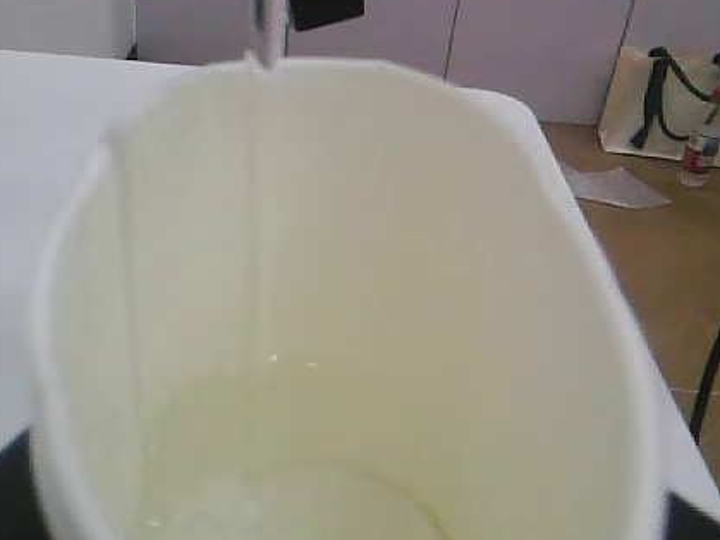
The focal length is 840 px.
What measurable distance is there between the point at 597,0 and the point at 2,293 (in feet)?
6.273

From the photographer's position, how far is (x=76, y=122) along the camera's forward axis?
1.334 ft

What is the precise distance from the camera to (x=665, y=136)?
82.20 inches

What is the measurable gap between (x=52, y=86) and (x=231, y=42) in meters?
1.564

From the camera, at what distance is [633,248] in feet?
5.608

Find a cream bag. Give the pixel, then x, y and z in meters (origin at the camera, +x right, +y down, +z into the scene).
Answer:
(677, 105), at (0.753, -0.394, 2.067)

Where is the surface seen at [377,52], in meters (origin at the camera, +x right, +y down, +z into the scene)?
(0.041, -0.507, 1.946)

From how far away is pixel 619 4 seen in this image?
1.985 meters

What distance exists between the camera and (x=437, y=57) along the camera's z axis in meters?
1.977

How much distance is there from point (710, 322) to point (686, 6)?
87.3 centimetres

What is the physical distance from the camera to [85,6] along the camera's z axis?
4.954ft

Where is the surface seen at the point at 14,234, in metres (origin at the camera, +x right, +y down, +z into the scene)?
(-0.136, -0.014, 0.324)

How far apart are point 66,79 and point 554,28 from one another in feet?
5.668

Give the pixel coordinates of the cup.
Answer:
(342, 331)

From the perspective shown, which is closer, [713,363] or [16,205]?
[16,205]

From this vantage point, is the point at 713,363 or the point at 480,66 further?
the point at 480,66

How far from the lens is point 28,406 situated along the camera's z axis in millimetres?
253

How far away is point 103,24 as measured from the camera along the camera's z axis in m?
1.657
